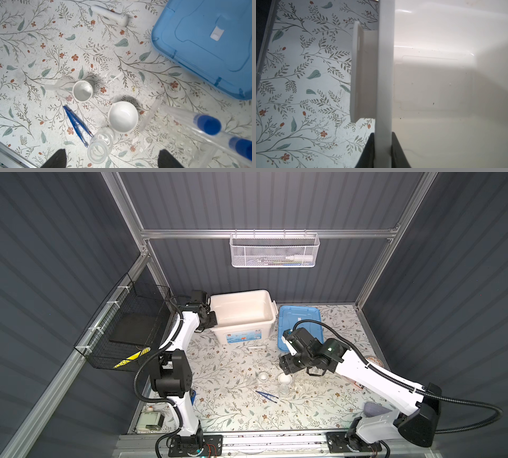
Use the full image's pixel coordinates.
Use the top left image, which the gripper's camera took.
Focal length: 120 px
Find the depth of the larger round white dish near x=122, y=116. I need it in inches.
I'd say 10.5 in.
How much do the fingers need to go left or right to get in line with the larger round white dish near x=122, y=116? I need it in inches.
Looks like 1.0 in to the right.
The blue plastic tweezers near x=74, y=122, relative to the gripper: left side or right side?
For the blue plastic tweezers near x=74, y=122, it's left.
